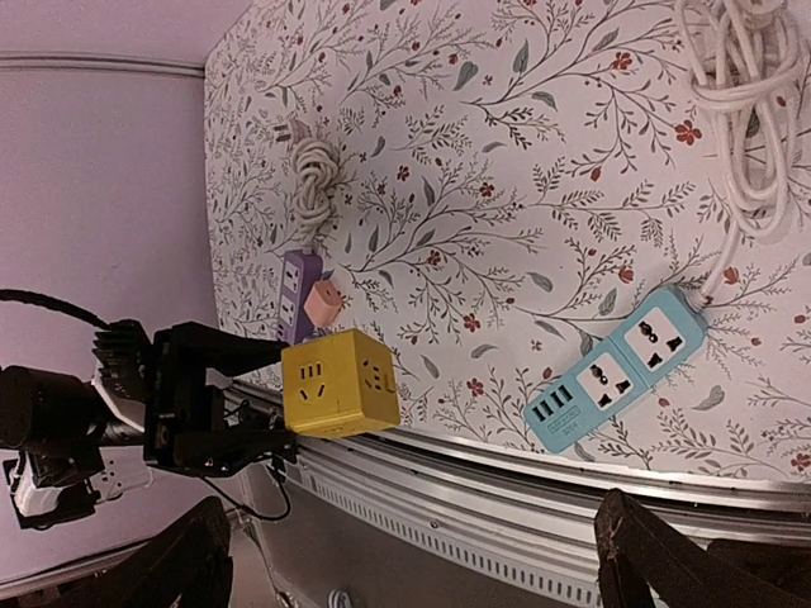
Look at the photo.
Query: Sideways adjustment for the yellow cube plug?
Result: Left by 4.2 cm.
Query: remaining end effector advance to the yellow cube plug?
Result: 15.5 cm.
